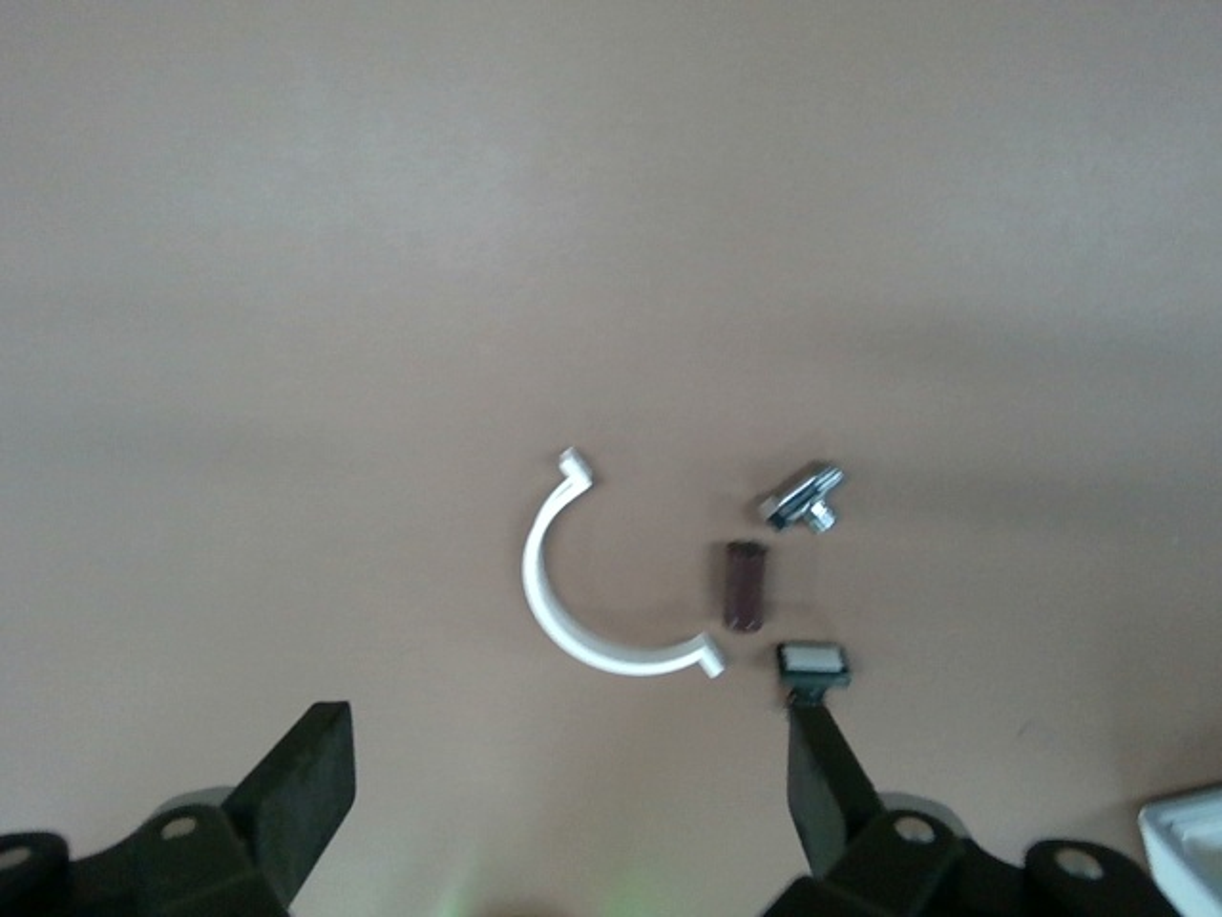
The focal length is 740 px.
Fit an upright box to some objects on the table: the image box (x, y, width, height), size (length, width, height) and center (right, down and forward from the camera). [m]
shiny metal fitting: [758, 462, 86, 71], [0.060, 0.040, 0.019], [0.138, 0.032, 0.520] m
dark brown cylinder: [724, 541, 44, 91], [0.062, 0.027, 0.024], [0.098, 0.090, 0.537] m
white curved handle: [521, 449, 205, 229], [0.200, 0.098, 0.020], [-0.008, 0.098, 0.551] m

